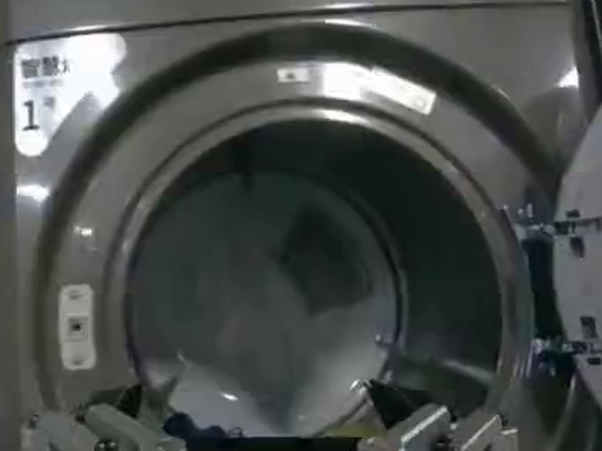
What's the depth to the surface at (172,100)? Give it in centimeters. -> 14.5
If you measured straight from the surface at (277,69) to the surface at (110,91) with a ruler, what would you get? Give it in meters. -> 0.050
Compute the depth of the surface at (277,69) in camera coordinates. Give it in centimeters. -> 15.2
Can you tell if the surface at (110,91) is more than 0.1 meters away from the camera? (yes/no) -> Yes
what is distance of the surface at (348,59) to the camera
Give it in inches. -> 6.1
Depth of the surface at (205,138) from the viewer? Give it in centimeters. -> 14.5
